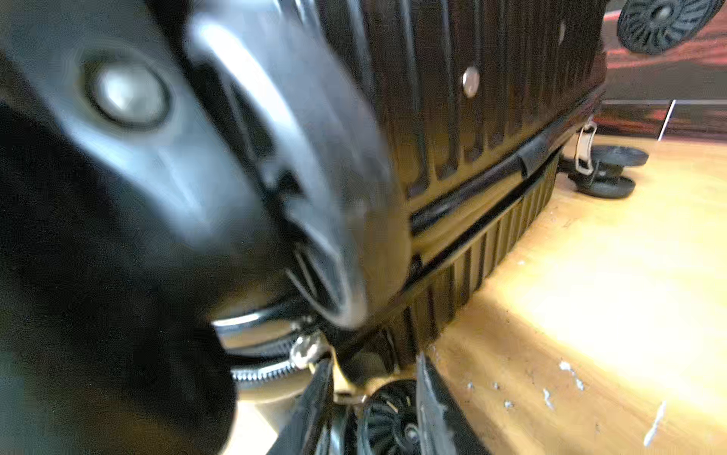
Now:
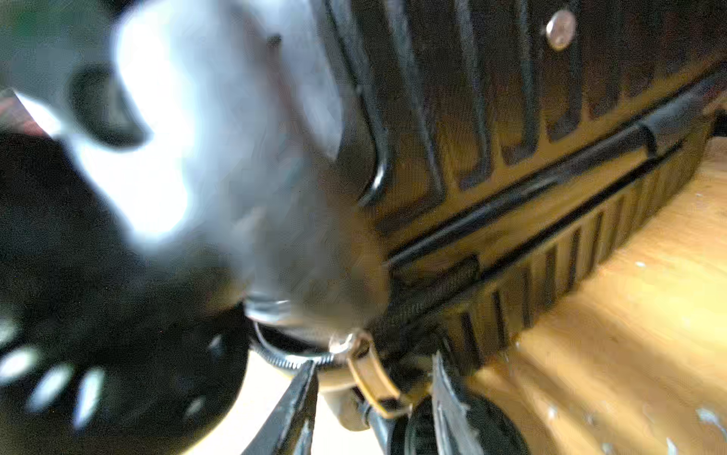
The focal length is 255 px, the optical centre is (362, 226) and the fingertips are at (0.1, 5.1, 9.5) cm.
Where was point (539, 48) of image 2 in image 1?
[458, 92]
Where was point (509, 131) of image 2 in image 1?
[439, 153]
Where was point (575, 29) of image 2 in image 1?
[479, 83]
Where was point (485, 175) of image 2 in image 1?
[424, 186]
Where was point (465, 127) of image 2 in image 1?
[413, 147]
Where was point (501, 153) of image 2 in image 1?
[435, 170]
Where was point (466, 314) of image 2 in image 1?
[408, 309]
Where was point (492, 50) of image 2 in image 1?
[429, 88]
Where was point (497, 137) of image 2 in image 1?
[432, 157]
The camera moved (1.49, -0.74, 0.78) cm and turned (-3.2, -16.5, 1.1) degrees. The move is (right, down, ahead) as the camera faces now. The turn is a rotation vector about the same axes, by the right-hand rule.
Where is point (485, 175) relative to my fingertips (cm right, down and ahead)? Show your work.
In image 1: (424, 186)
Lens distortion: small
Without the rotation = (424, 186) rotated by (3.2, 16.5, -1.1) degrees = (510, 163)
Parallax in x = 510 - 485 = 25 px
Pixels from centre = 510 - 362 = 148 px
Depth = (focal length * move right - pixels from centre * move ahead) / parallax = (255 * 1.49 - 148 * 0.78) / 25 = (379.95 - 115.44) / 25 = 264.51 / 25 = 10.6 cm
Right of the camera = (x - centre x) * depth / focal length = (485 - 362) * 10.6 / 255 = 5.1 cm
Down from the camera = (y - centre y) * depth / focal length = (175 - 226) * 10.6 / 255 = -2.1 cm
Offset = (right, down, depth) - fingertips = (5.1, -2.1, 10.6) - (0.1, 5.1, 9.5) = (5.0, -7.2, 1.1) cm
Would closing now pinch that exact spot? no
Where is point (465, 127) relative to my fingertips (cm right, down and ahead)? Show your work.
In image 1: (413, 147)
Lens distortion: small
Without the rotation = (413, 147) rotated by (3.2, 16.5, -1.1) degrees = (497, 120)
Parallax in x = 497 - 465 = 32 px
Pixels from centre = 497 - 362 = 135 px
Depth = (focal length * move right - pixels from centre * move ahead) / parallax = (255 * 1.49 - 135 * 0.78) / 32 = (379.95 - 105.3) / 32 = 274.65 / 32 = 8.6 cm
Right of the camera ≈ 3.5 cm
Down from the camera ≈ -3.1 cm
Offset = (right, down, depth) - fingertips = (3.5, -3.1, 8.6) - (0.1, 5.1, 9.5) = (3.4, -8.2, -0.9) cm
Would closing now pinch that exact spot? no
